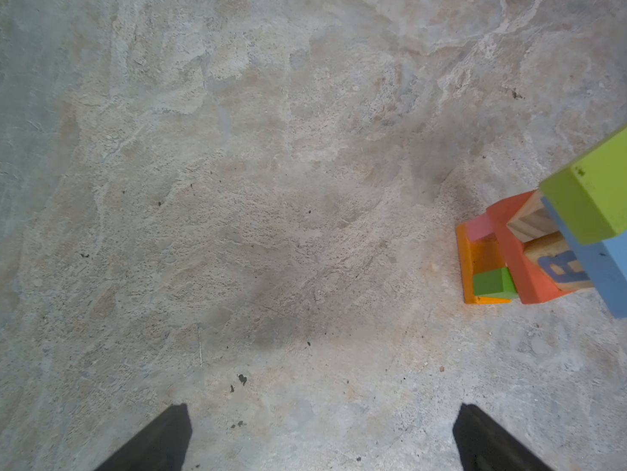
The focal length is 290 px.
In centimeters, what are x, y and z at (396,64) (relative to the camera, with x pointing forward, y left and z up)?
(26.4, -7.5, 14.1)

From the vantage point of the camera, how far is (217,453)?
18.0 centimetres

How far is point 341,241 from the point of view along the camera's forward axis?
22.0 centimetres

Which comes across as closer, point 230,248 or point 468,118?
point 230,248

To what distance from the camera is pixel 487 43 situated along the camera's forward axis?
277 mm

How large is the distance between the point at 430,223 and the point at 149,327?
0.22 meters

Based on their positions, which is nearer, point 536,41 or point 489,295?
point 489,295

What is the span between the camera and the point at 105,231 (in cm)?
21.1

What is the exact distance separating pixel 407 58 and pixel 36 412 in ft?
1.22

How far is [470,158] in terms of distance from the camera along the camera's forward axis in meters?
0.25

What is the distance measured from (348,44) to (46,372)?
1.064ft

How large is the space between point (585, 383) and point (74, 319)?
0.37m

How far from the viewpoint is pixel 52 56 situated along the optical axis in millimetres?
242

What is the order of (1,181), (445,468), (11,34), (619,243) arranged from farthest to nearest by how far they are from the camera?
(11,34)
(1,181)
(445,468)
(619,243)

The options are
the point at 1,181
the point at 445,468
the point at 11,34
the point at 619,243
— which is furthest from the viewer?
the point at 11,34

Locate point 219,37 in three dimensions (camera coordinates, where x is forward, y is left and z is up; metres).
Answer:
(0.257, 0.079, 0.155)

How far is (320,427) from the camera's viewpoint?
18.7cm

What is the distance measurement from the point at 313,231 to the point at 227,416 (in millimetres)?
132

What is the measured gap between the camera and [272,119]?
0.24m

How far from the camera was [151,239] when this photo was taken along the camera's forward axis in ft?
0.69

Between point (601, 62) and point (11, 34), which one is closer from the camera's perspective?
point (11, 34)

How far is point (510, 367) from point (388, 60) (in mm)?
259

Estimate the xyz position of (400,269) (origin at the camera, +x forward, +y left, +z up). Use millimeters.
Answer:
(218, -67, -25)
